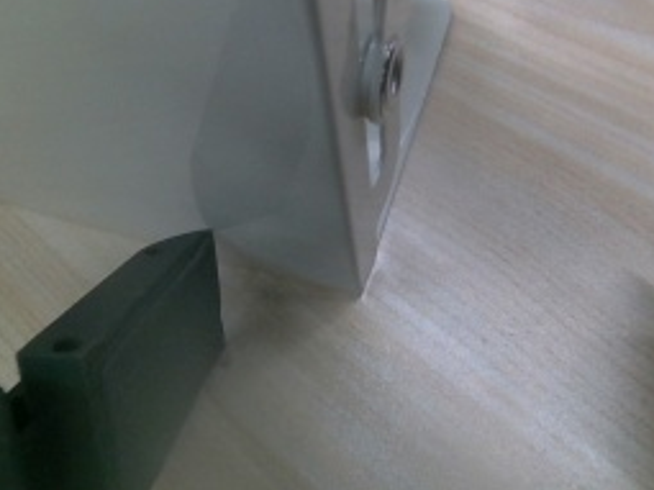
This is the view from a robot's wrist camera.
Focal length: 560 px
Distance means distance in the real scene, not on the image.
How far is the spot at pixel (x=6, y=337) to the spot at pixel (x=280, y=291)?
5.2 centimeters
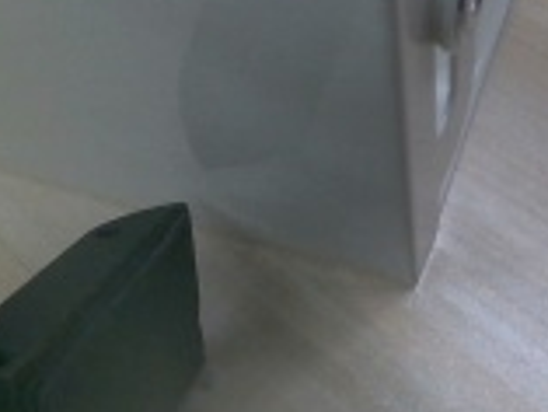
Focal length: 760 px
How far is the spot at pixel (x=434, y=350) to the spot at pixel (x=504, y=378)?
1.0 centimeters
